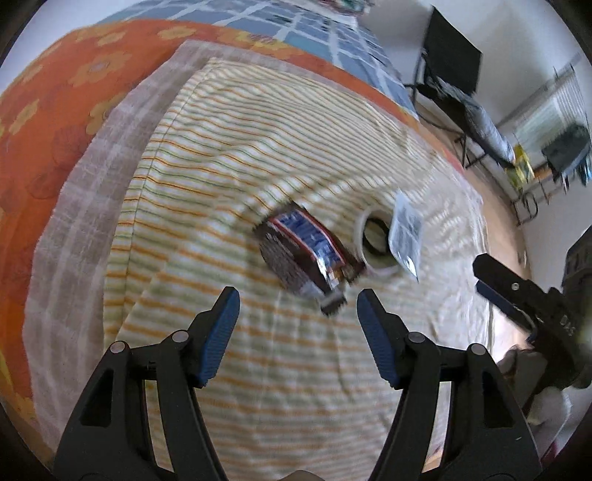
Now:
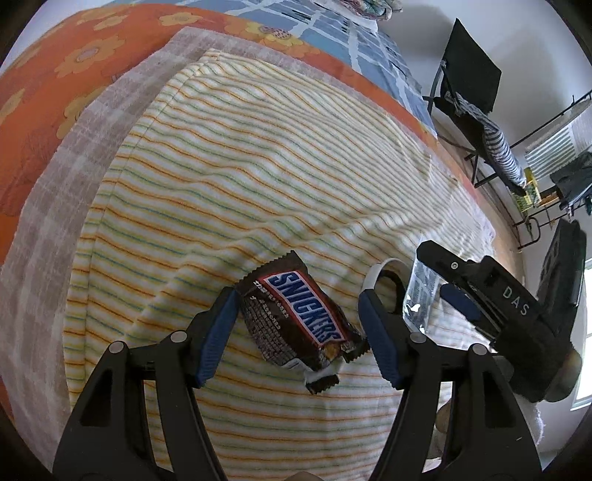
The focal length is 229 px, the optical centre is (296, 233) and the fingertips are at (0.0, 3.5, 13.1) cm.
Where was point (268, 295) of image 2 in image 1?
[281, 233]
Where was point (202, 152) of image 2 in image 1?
[218, 135]
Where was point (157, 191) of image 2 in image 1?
[187, 163]
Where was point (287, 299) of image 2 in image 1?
[295, 234]
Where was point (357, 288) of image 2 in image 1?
[348, 230]
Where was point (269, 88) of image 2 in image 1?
[263, 86]
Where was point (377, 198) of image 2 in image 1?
[359, 164]
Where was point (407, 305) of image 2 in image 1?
[394, 248]
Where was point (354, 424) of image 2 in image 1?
[364, 355]
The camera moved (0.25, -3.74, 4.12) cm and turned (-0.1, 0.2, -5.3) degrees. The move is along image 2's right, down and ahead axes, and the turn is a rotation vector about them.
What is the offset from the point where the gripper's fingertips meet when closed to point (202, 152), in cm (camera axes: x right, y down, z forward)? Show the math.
In image 1: (218, 135)
Lens distortion: noticeable, but triangulation still works here
With the camera's turn undone = (218, 135) rotated by (0.1, -0.2, 5.3) degrees = (226, 128)
Shift in x = 226 - 202 = 24 px
Pixels from centre = 226 - 296 = -70 px
Depth = (focal length × move right - pixels from centre × move ahead) / shift = (229 × 0.25 - (-70) × 4.12) / 24 = (57.25 - (-288.4)) / 24 = 345.65 / 24 = 14.4 cm
Right of the camera ≈ -6.6 cm
Down from the camera ≈ -5.7 cm
From the fingertips = (right, down, depth) - fingertips = (-6.6, -5.7, 14.4) - (0.0, 3.5, 13.1) = (-6.6, -9.2, 1.3) cm
Between the fingers? no
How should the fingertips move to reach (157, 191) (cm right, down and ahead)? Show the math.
In image 1: (187, 163)
Lens distortion: too large to triangulate
Depth by eye ≈ 11.6 cm
Right of the camera ≈ -8.2 cm
Down from the camera ≈ -2.5 cm
From the fingertips = (right, down, depth) - fingertips = (-8.2, -2.5, 11.6) - (0.0, 3.5, 13.1) = (-8.2, -6.0, -1.5) cm
Between the fingers? no
